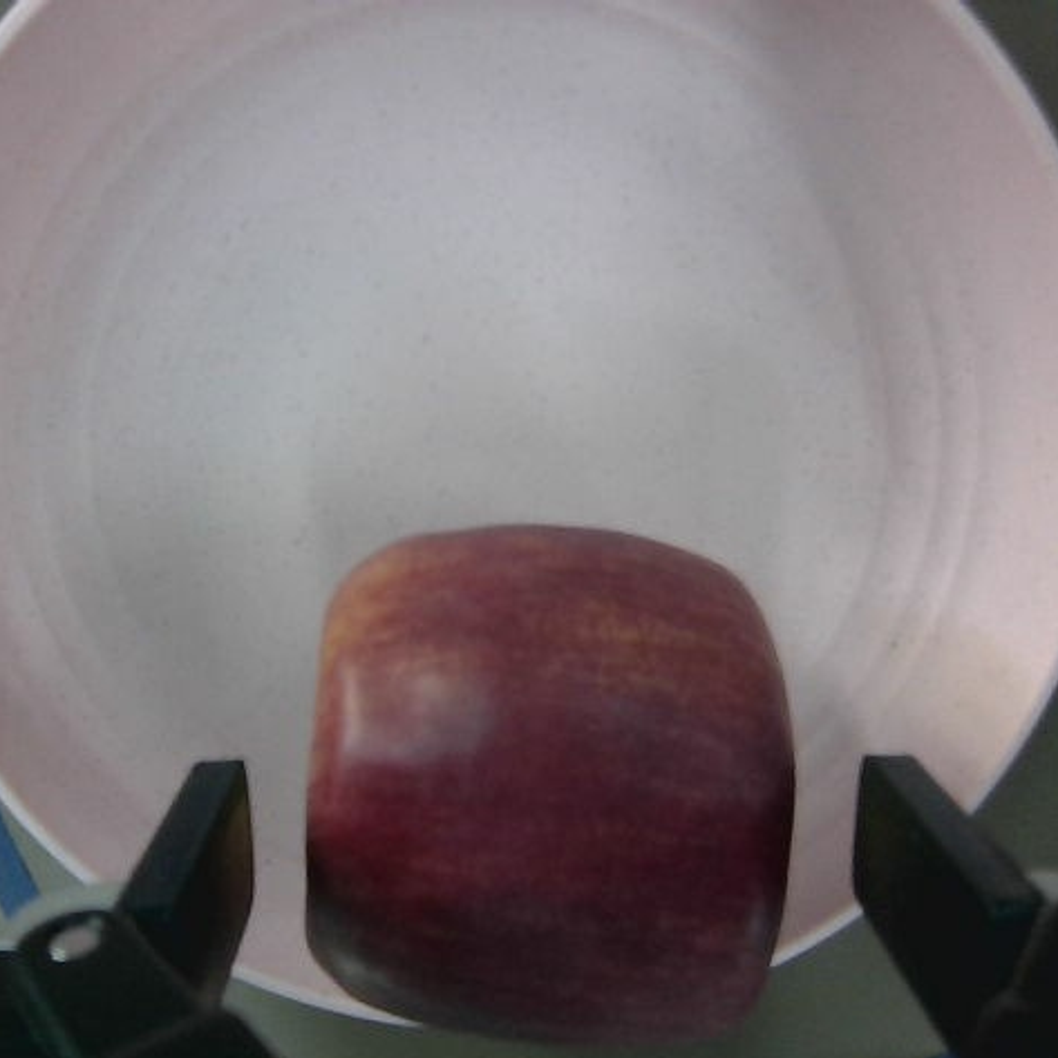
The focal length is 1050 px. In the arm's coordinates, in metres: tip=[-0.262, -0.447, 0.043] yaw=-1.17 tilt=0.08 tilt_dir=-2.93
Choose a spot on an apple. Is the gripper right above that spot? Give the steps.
Apple: pixel (551, 833)
Where the gripper would land: (551, 786)
Gap right in the picture ≈ -0.001 m
Gap up in the picture ≈ 0.012 m (measured parallel to the ground, though from here the point appears below the landing spot)
Picture right, in the arm's axes = (cos(yaw), sin(yaw)) = (cos(-1.17), sin(-1.17)) = (0.390, -0.921)
Picture up, in the arm's axes = (-sin(yaw), cos(yaw)) = (0.921, 0.390)
Move = gap right × picture right + gap up × picture up = -0.001 × (0.390, -0.921) + 0.012 × (0.921, 0.390) = (0.011, 0.006) m
Goal = tip + move = (-0.262, -0.447) + (0.011, 0.006) = (-0.251, -0.441) m
Distance to move = √(0.011² + 0.006²) = 0.013 m
Lined up (within 0.02 m)? 0.013 < 0.02, so yes
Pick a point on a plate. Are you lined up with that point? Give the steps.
Plate: pixel (267, 289)
Where the gripper would land: (551, 786)
Gap right in the picture ≈ -0.046 m
Gap up in the picture ≈ 0.073 m
Picture right, in the arm's axes = (cos(yaw), sin(yaw)) = (cos(-1.17), sin(-1.17)) = (0.390, -0.921)
Picture up, in the arm's axes = (-sin(yaw), cos(yaw)) = (0.921, 0.390)
Move = gap right × picture right + gap up × picture up = -0.046 × (0.390, -0.921) + 0.073 × (0.921, 0.390) = (0.049, 0.071) m
Goal = tip + move = (-0.262, -0.447) + (0.049, 0.071) = (-0.213, -0.376) m
Distance to move = √(0.049² + 0.071²) = 0.086 m
Lined up (within 0.02 m)? 0.086 ≥ 0.02, so no
